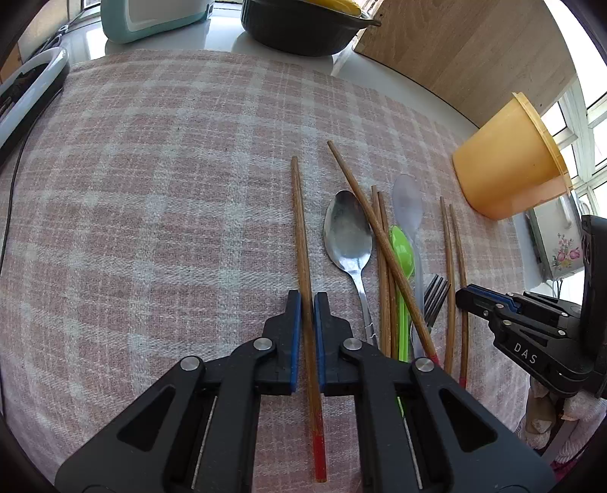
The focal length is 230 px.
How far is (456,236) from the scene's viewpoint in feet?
0.664

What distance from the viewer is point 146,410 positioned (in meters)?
0.041

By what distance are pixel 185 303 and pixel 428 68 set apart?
0.487m

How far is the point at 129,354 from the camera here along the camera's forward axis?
8.4cm

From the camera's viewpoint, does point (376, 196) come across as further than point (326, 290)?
Yes

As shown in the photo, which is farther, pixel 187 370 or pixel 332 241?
pixel 332 241

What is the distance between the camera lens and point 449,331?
0.522 feet

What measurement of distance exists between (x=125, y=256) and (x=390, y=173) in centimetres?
20.8

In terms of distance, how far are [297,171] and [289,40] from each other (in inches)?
7.23

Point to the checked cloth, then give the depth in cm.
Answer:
(171, 190), 12.0 cm

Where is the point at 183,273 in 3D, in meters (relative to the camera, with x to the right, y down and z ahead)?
(-0.064, 0.018, 0.110)

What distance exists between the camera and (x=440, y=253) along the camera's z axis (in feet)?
0.604

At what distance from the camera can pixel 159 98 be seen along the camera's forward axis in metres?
0.134

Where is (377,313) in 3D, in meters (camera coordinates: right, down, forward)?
(0.048, 0.048, 0.143)

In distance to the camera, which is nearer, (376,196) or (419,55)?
(376,196)

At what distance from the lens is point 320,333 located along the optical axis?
0.086 meters

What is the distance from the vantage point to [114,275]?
94mm

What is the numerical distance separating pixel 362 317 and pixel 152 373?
12.7cm
